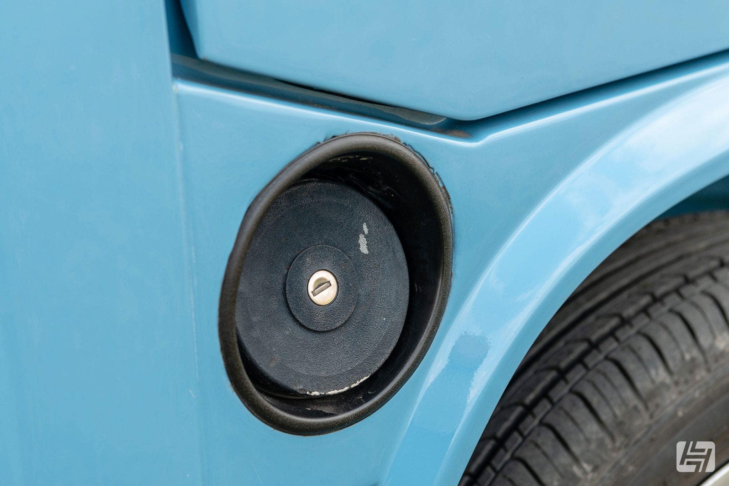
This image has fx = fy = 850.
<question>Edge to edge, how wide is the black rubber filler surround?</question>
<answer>3.6 inches.</answer>
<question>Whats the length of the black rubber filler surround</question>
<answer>5.1 inches.</answer>
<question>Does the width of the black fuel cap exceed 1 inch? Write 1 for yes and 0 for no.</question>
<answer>1</answer>
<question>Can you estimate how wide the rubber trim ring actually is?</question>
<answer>3.4 inches.</answer>
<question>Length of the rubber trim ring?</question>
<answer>4.9 inches.</answer>
